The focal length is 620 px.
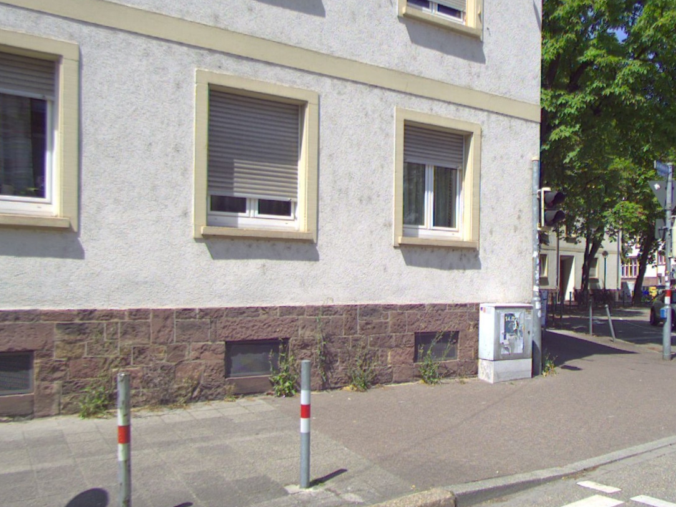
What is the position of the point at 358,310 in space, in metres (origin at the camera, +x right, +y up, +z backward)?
(0.28, -0.71, -7.99)

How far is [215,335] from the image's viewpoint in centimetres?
703

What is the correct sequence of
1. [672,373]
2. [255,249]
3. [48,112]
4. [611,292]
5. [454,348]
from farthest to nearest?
[611,292] > [672,373] > [454,348] > [255,249] > [48,112]

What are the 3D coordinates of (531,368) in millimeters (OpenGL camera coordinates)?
(2894, -1653, -8969)

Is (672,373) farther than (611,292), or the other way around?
(611,292)

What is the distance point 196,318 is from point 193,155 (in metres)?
1.73

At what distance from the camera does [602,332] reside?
19.6 m

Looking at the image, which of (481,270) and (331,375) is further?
(481,270)

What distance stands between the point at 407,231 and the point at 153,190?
3.51m

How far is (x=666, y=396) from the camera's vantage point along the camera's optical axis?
815cm

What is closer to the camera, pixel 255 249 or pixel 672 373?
pixel 255 249

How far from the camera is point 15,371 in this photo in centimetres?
611

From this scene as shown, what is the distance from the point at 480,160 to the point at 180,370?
5104 mm

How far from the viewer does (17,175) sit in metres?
6.66

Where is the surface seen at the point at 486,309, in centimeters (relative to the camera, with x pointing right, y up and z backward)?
(217, -78, -882)

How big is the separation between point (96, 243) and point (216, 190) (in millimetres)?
1467

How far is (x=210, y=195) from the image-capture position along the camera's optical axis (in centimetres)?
731

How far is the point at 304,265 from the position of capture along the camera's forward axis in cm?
769

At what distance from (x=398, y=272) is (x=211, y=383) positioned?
9.41 ft

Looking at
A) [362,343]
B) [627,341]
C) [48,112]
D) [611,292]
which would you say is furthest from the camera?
[611,292]

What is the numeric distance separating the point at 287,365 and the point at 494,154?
4.40 m

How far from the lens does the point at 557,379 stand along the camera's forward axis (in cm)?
890

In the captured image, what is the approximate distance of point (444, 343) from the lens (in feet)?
28.5
